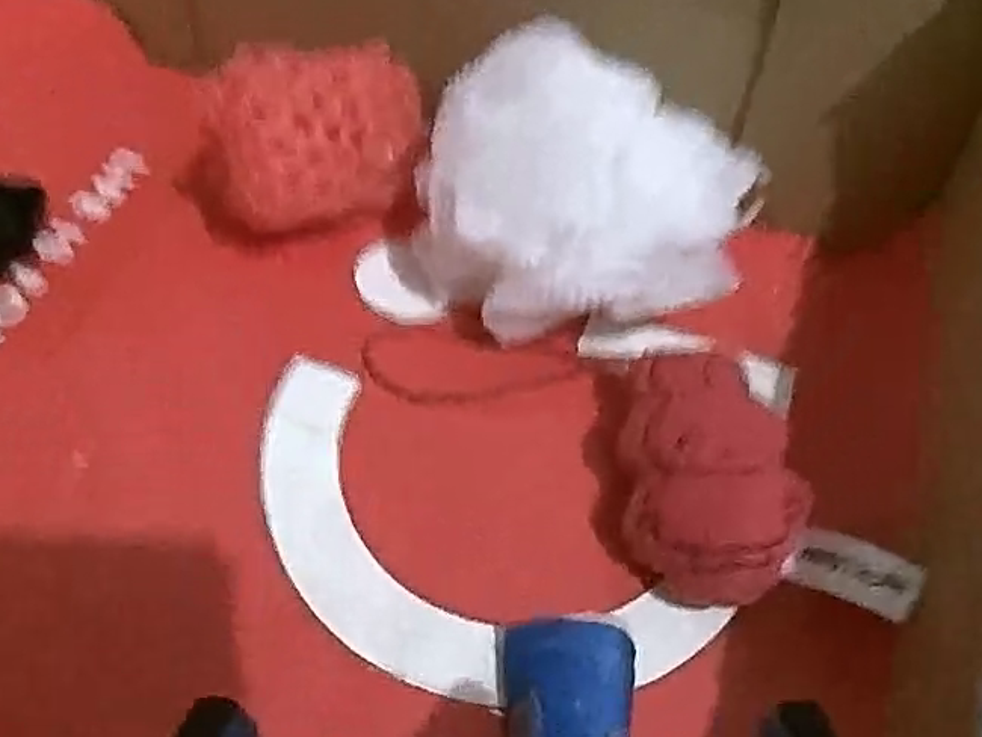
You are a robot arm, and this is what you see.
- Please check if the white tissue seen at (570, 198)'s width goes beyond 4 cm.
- yes
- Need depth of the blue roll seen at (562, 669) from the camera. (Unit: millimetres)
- approximately 200 mm
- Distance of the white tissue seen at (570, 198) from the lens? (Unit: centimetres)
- approximately 23.1 cm
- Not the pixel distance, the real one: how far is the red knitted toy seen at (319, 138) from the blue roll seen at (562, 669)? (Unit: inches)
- approximately 6.3 in
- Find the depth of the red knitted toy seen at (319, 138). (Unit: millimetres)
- approximately 249 mm
